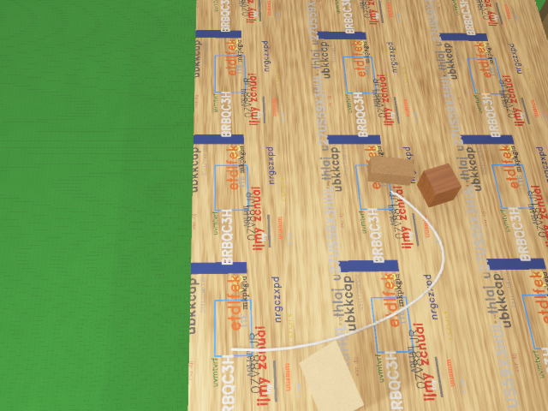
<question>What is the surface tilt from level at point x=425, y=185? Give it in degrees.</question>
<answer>About 89°.</answer>
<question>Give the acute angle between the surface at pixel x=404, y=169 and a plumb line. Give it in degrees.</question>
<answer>About 90°.</answer>
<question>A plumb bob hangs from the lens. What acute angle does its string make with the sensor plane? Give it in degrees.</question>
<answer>About 61°.</answer>
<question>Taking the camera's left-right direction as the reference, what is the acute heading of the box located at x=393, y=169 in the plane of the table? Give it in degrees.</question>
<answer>About 5°.</answer>
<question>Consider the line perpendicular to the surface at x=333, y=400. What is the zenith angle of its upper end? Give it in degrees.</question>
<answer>About 49°.</answer>
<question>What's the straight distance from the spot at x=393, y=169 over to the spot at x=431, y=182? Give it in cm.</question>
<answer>About 7 centimetres.</answer>
